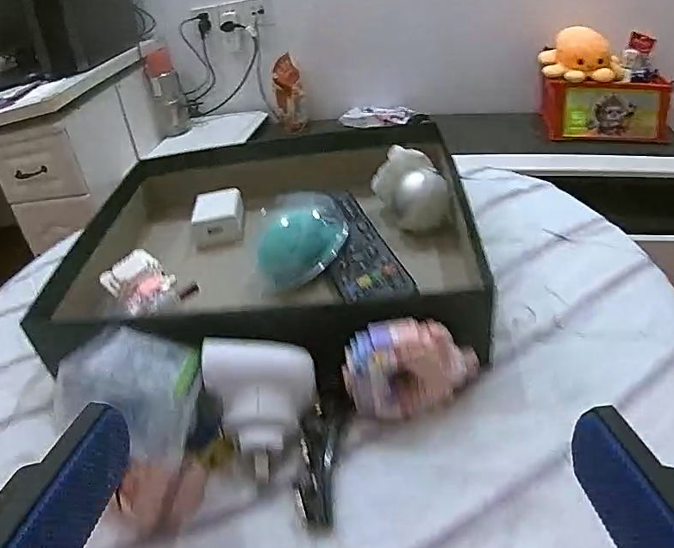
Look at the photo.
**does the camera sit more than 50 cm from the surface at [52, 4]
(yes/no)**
Yes

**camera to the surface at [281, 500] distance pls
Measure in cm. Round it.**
Roughly 23 cm

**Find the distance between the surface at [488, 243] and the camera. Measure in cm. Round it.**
Roughly 37 cm

